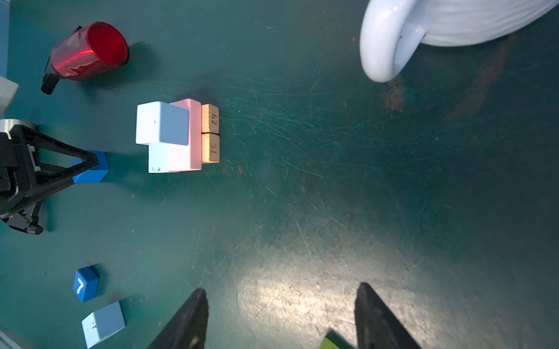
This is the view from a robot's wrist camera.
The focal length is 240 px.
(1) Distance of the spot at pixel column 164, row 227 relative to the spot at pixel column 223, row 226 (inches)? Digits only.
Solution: 3.4
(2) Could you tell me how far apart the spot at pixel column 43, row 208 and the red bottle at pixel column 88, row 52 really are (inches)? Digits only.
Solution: 12.0
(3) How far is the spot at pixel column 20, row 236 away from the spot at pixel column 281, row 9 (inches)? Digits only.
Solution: 24.3
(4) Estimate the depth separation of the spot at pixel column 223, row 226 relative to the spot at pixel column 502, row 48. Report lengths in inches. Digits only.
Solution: 3.6
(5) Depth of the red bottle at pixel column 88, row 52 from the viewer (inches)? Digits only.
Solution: 10.5
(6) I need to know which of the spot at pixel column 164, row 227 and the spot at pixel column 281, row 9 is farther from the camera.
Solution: spot at pixel column 164, row 227
